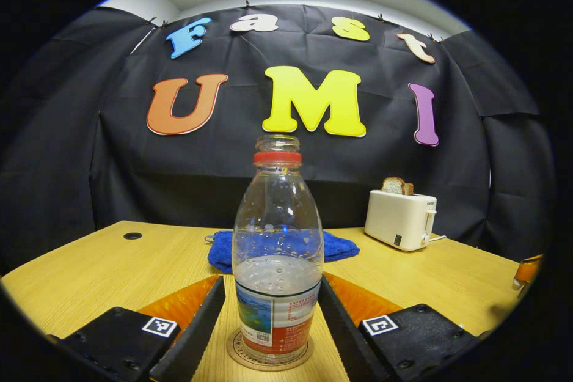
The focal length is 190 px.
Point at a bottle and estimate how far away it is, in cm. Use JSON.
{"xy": [278, 235], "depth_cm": 10.1}
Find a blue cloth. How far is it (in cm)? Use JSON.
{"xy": [341, 249], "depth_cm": 39.0}
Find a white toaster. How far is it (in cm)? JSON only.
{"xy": [401, 214], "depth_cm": 41.7}
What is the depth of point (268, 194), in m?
0.106
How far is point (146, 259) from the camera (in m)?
0.306
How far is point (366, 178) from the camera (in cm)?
57.8
